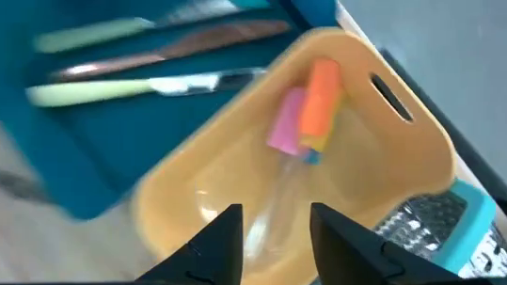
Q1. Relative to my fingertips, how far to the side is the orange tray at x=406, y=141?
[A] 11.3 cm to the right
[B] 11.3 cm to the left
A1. A

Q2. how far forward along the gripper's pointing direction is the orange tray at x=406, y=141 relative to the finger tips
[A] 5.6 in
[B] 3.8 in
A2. A

